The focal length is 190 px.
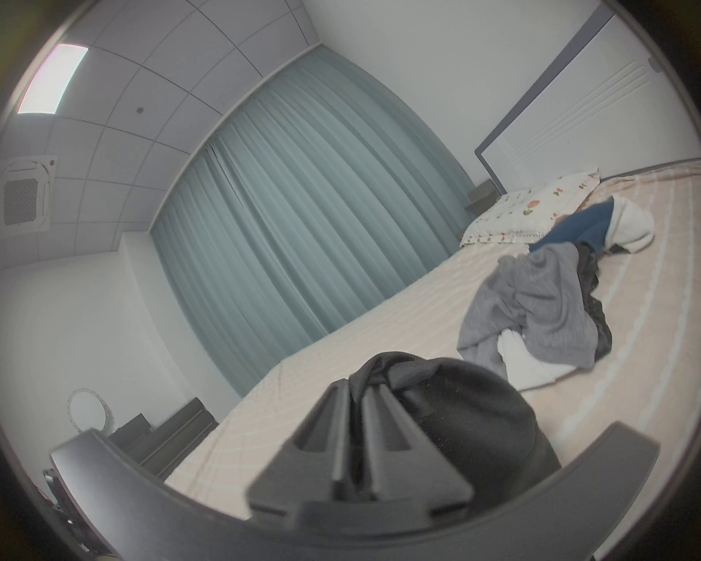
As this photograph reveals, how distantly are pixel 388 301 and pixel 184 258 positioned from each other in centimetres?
239.5

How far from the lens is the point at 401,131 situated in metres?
1.273

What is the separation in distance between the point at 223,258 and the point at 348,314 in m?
1.407

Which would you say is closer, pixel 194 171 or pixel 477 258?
pixel 477 258

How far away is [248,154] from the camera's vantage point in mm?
1509

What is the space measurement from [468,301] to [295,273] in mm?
1380

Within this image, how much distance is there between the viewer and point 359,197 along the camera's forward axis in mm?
1408

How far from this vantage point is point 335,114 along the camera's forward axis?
4.328 ft

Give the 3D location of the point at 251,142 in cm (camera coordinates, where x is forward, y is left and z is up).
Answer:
(148.3, 96.5, 135.8)

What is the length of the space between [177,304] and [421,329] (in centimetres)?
288.8

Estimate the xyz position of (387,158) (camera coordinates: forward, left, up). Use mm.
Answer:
(1329, -299, 967)

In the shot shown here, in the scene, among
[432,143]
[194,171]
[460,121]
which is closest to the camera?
[460,121]

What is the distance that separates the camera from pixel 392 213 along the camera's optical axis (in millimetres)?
1384

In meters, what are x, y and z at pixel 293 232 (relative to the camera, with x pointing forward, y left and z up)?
(1.550, 0.475, 0.404)

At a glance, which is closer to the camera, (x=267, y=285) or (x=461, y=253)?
(x=461, y=253)

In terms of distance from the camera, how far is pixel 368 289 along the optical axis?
4.942 ft

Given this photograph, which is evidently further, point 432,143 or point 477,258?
point 432,143

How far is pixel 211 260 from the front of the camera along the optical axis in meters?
1.767

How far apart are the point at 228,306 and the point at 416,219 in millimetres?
2005

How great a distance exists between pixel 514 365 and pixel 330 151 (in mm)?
1722

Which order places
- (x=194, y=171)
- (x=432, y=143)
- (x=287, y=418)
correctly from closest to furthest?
(x=287, y=418) → (x=432, y=143) → (x=194, y=171)

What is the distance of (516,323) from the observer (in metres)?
0.216

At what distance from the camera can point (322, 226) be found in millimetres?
1496
